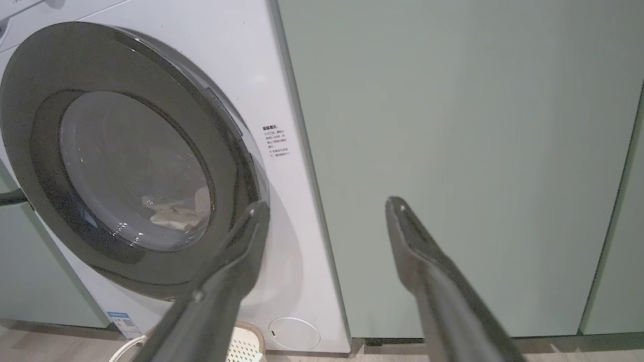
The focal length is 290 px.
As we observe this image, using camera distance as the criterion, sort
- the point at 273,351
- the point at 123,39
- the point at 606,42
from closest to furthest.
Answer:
the point at 606,42 < the point at 123,39 < the point at 273,351

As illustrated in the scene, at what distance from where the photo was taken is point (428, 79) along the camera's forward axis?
1.103 ft

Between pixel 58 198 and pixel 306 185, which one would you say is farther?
pixel 58 198

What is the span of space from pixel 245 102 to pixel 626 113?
0.48 metres

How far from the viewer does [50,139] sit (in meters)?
0.47

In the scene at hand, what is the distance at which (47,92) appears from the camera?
41.5 cm

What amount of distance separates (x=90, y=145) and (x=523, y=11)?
68.1cm

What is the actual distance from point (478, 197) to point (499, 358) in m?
0.39

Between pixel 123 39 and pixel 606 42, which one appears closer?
pixel 606 42

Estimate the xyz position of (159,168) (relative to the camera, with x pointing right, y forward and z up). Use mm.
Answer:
(-294, 513, 22)

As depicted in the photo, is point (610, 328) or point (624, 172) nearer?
point (624, 172)

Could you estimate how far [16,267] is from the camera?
2.224ft

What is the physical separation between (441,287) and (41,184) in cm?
67.7

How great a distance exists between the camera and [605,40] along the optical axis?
0.29 meters

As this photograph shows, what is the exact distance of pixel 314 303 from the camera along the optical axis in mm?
543

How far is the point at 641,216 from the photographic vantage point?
14.69 inches

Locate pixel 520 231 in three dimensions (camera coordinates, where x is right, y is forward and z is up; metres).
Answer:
(0.295, 0.411, -0.076)

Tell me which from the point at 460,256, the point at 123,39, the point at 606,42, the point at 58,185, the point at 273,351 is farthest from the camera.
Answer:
the point at 273,351

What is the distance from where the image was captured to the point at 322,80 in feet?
1.17

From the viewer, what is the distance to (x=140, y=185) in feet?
1.84

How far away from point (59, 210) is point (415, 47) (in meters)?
0.66

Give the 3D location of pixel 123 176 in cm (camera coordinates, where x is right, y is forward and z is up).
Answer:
(-38.2, 54.6, 0.8)

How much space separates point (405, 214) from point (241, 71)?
334 mm
